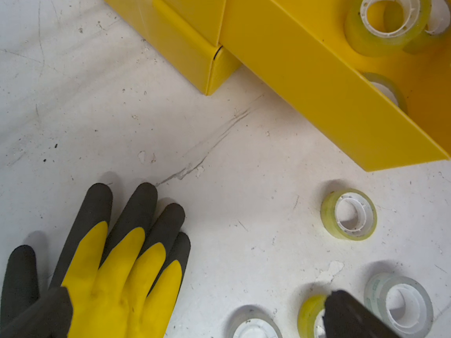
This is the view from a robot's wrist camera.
The end effector points straight at the yellow-green roll after shifting 87 mm to the right and 122 mm down.
To be level with the yellow-green roll, the gripper must still advance 69 mm.
